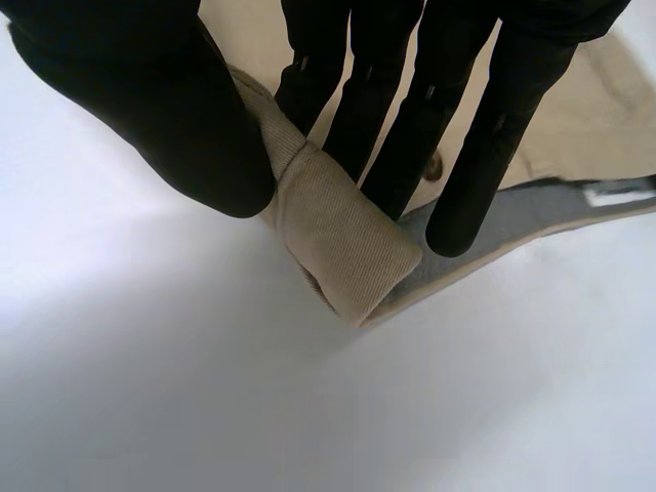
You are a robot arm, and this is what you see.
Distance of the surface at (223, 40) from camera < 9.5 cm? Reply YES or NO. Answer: NO.
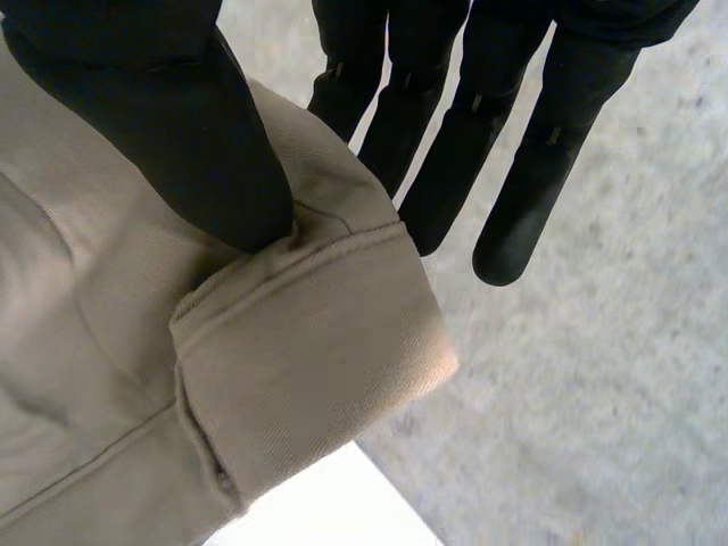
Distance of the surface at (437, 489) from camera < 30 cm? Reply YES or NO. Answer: NO.
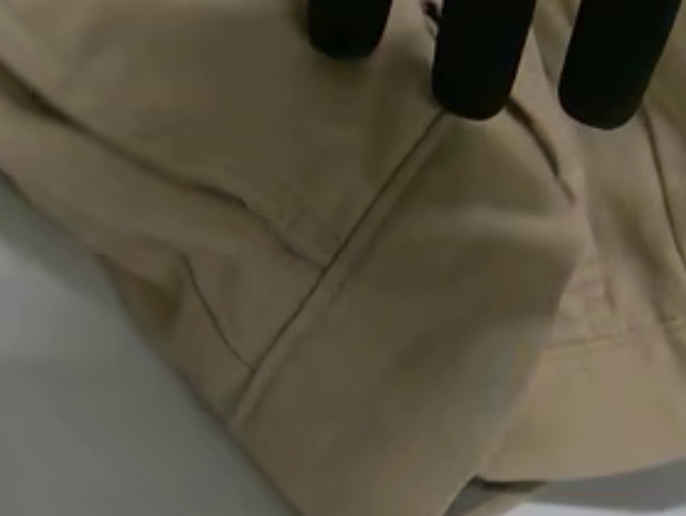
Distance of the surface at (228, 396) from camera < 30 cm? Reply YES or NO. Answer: YES.
